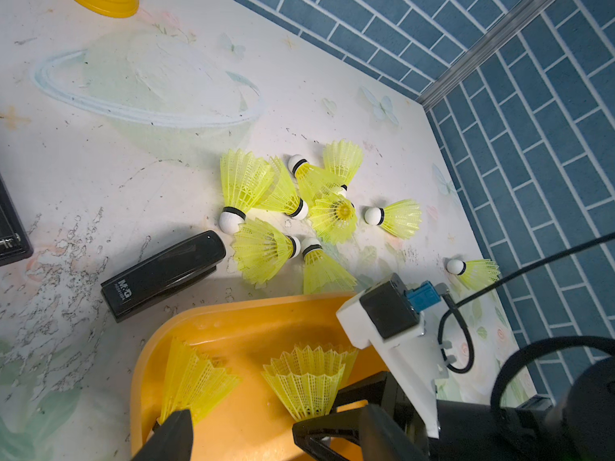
Tell me if the orange-yellow storage box @ (232, 323) is on the left or right side of the fingertips as seen in the image. Answer: left
Quick check: is the neon shuttlecock on the right side of the gripper? Answer: yep
